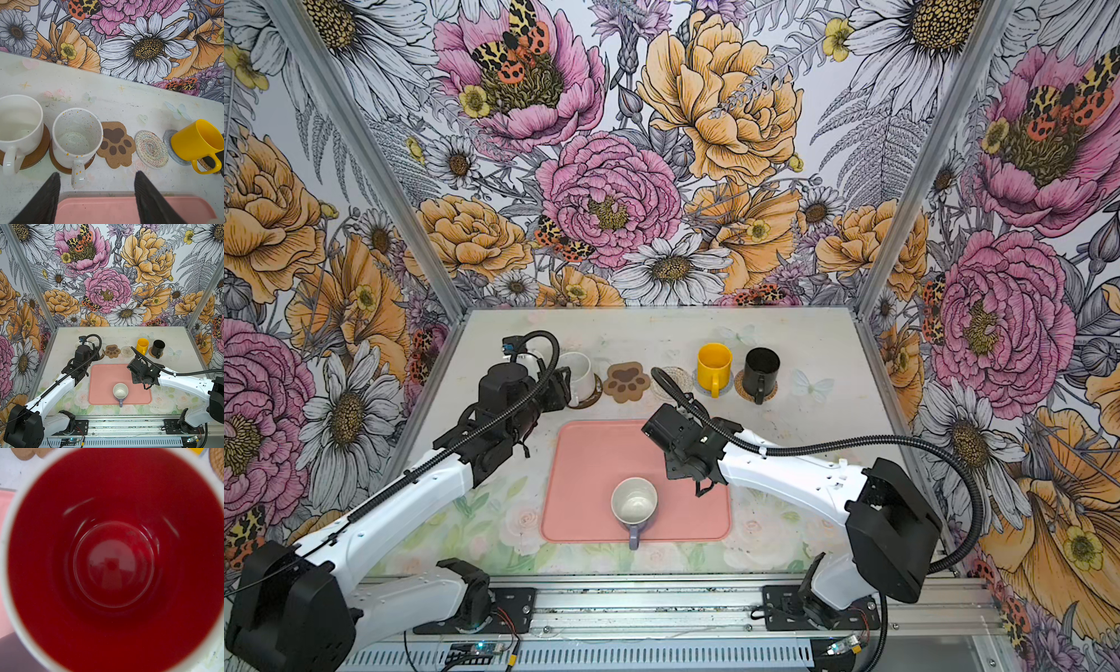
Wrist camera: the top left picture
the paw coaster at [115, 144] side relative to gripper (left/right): right
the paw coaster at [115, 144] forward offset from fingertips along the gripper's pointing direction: 20.0 cm
